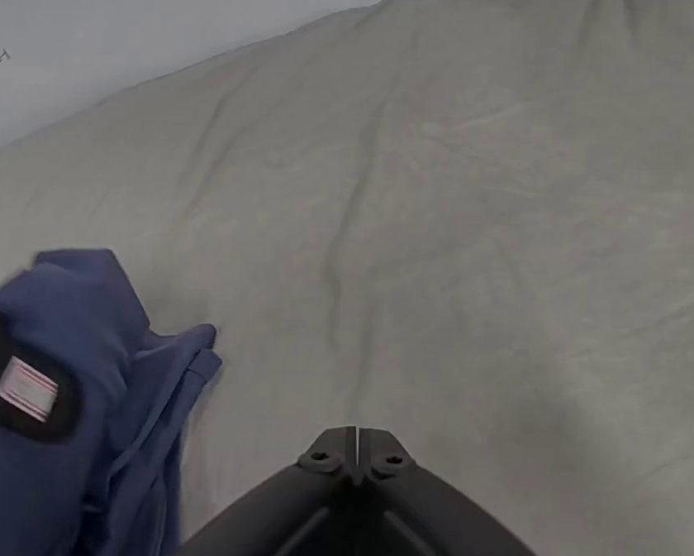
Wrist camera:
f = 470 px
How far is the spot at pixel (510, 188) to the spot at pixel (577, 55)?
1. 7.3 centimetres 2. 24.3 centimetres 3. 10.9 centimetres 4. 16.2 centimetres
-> 2.
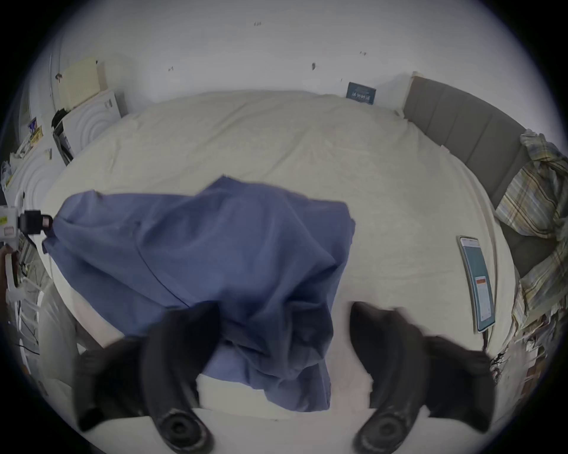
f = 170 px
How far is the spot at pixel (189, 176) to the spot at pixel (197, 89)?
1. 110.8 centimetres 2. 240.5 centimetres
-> 1.
